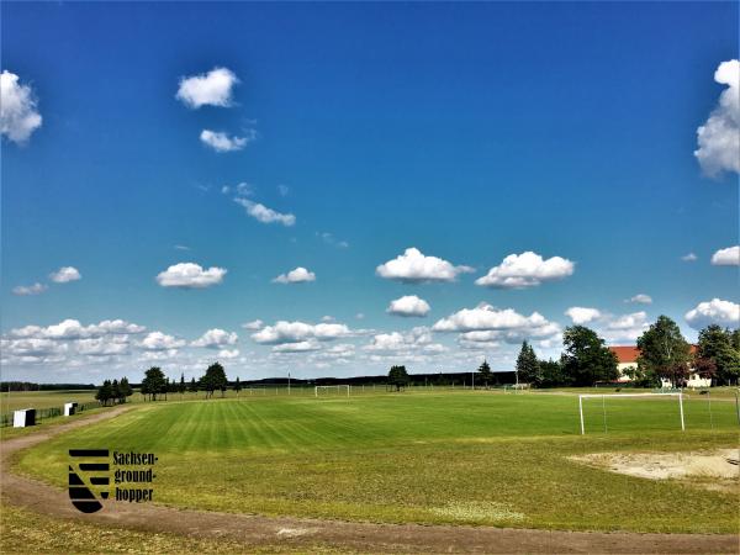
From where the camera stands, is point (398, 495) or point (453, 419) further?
point (453, 419)

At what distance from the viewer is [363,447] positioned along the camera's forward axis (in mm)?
35688

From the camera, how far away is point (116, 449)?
36812mm

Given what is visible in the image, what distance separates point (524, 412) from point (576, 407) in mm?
10360

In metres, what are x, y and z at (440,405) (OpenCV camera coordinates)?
(10.05, 18.09, 78.81)

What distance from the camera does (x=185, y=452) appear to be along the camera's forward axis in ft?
115

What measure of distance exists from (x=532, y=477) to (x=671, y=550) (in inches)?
390

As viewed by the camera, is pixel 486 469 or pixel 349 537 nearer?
pixel 349 537

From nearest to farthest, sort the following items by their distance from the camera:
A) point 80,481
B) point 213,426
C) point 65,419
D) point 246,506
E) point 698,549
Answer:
1. point 698,549
2. point 246,506
3. point 80,481
4. point 213,426
5. point 65,419

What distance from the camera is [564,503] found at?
19.6 metres

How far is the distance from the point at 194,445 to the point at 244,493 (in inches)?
724

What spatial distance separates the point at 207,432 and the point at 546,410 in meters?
38.3

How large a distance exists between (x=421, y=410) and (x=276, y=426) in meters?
23.4

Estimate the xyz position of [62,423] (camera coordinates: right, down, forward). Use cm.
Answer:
(-3274, 1555, 5919)

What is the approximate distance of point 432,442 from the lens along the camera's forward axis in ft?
123

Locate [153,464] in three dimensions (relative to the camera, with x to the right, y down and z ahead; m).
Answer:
(-11.59, 10.00, 29.78)

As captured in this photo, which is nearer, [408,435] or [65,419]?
[408,435]

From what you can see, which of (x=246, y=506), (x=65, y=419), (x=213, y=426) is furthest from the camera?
(x=65, y=419)

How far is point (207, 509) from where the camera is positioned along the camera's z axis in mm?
18625

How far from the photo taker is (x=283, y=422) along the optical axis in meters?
55.8

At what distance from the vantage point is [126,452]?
1405 inches

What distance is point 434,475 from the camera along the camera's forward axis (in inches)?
982

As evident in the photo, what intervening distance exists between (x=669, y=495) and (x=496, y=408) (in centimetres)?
4787
